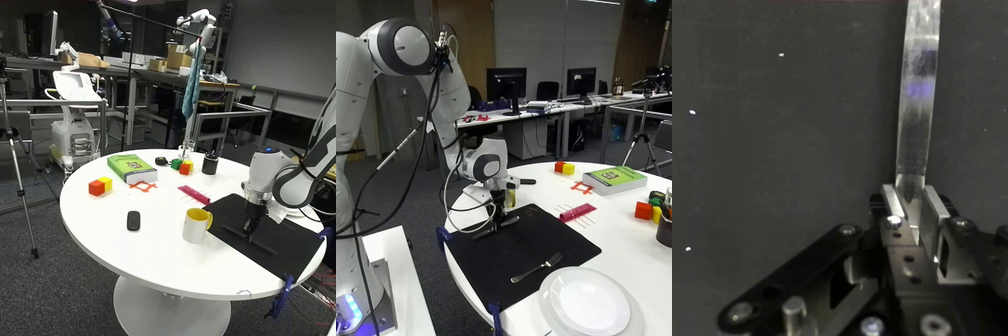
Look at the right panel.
Estimate how far from the lens point <942, 203> is. In millimetres, please. Digits only. 148
Report the depth value at the metal knife at <917, 117>. In millimetres, please. Digits only. 153
Let me know the depth of point <918, 248>. In millimetres, please. Digits only. 105
Given 400 millimetres, is point <942, 188> nearer the camera than that? yep
Tell me if point <952, 259> is nearer to the camera than 60 millimetres. nope
Estimate how far from the lens point <917, 212> is. In millimetres, please. Digits only. 166
quick q: the black mat at <762, 139> under 90 millimetres from the cam? nope
Estimate how far from the lens point <847, 149> is. In millimetres, please. Digits only. 183
